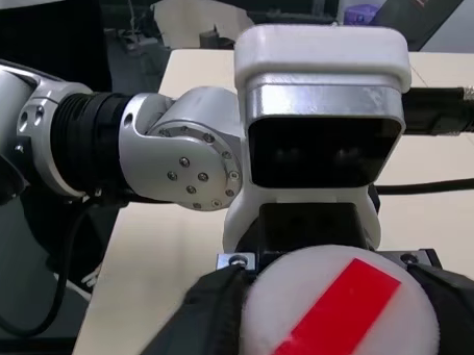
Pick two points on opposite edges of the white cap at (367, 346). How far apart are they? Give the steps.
Real size ≈ 3.7 cm
Edge pixels: (243, 346), (438, 346)
Apparent size = 438 - 243 = 195 px
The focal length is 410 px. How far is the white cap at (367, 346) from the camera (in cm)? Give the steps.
Distance = focal length * real size / apparent size = 410 * 3.7 / 195 = 7.8 cm
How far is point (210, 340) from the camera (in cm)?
7.0
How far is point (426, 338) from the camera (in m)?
0.08
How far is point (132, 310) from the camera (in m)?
0.28
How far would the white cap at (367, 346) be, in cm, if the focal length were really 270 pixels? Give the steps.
Distance = focal length * real size / apparent size = 270 * 3.7 / 195 = 5.1 cm
